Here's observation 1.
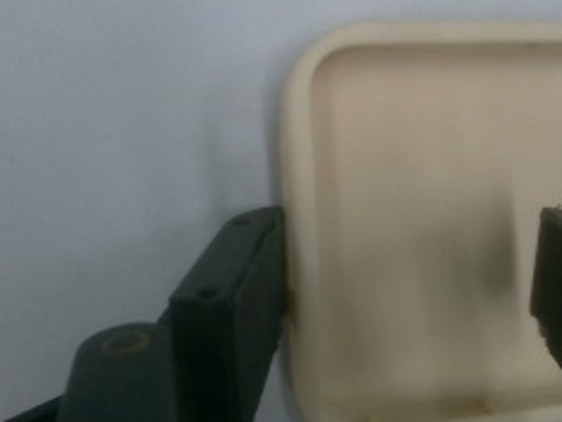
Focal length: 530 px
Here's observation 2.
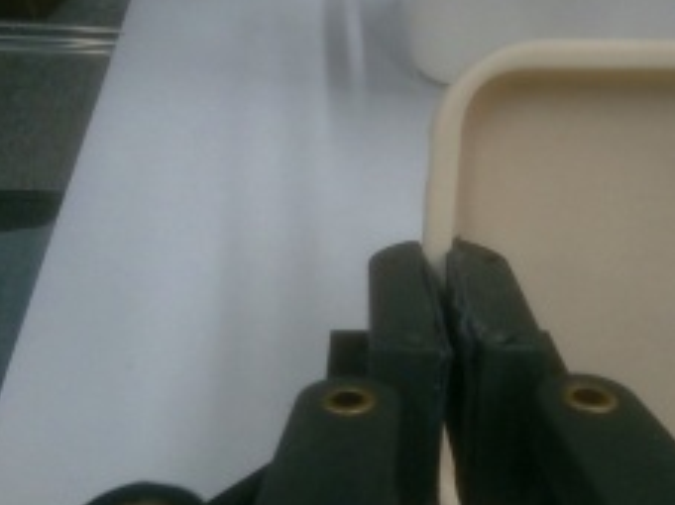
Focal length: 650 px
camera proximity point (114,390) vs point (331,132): Point (114,390)
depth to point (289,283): 9 in
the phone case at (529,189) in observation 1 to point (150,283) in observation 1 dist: 3 in
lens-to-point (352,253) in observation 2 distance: 9 in
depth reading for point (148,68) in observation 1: 4 in
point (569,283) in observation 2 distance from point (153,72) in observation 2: 8 in
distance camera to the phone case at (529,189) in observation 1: 4 in
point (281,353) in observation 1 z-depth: 4 in
